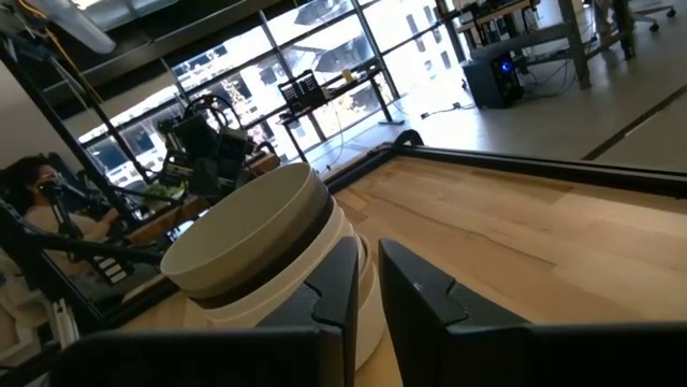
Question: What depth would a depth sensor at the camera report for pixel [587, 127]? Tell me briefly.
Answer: By my estimate, pixel [587, 127] is 2.20 meters from the camera.

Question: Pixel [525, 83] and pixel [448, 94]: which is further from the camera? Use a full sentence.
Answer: Between pixel [525, 83] and pixel [448, 94], the object deeper in the scene is pixel [448, 94].

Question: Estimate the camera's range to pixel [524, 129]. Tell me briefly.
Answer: The camera is separated from pixel [524, 129] by 2.59 meters.

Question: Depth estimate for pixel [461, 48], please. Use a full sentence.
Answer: In this image, the depth of pixel [461, 48] is roughly 3.76 meters.

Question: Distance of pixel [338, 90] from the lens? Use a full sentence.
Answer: In this image, the depth of pixel [338, 90] is roughly 4.12 meters.

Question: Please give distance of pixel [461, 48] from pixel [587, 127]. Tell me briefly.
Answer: As the crow flies, pixel [461, 48] to pixel [587, 127] is 1.95 meters.

